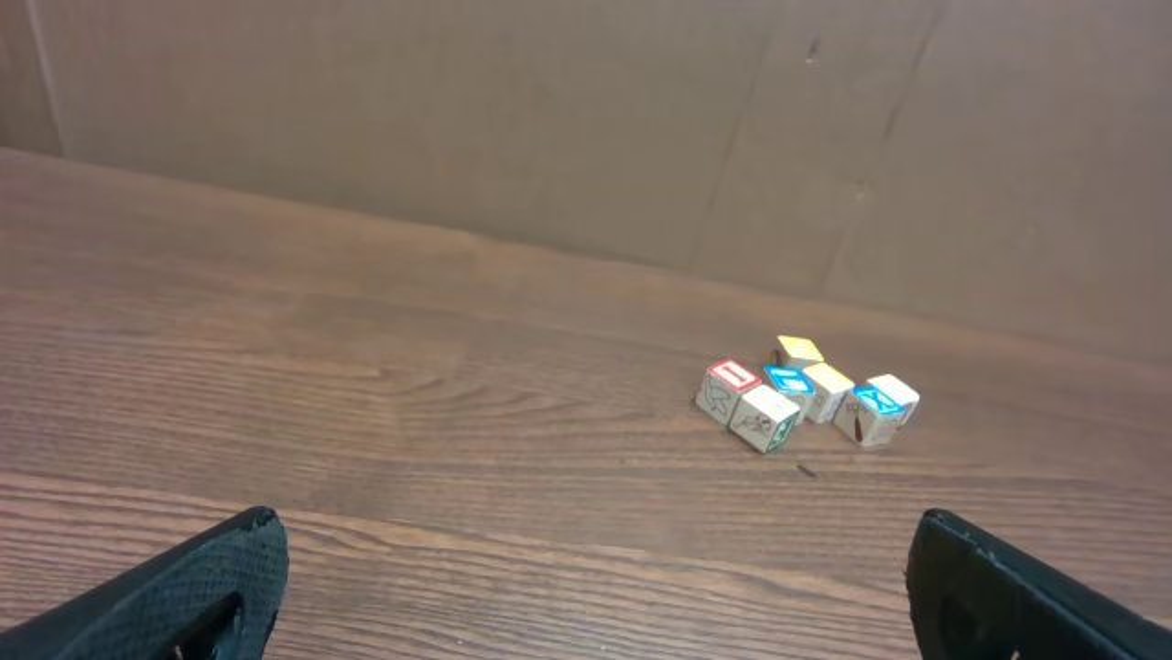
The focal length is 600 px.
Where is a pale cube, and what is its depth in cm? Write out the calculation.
Pixel: (868, 415)
Edge pixels: (844, 400), (894, 433)
Span in the image = sqrt((894 - 844)^2 + (433 - 400)^2) = 60 px
Real span ≈ 4.2 cm
Depth = focal length * real span / span in the image = 600 * 4.2 / 60 = 42.0 cm
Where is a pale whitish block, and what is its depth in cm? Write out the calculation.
Pixel: (766, 415)
Edge pixels: (740, 402), (789, 435)
Span in the image = sqrt((789 - 740)^2 + (435 - 402)^2) = 59 px
Real span ≈ 3.8 cm
Depth = focal length * real span / span in the image = 600 * 3.8 / 59 = 38.6 cm
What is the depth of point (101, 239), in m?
0.456
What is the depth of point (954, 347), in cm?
61.2
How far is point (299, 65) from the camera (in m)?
0.543
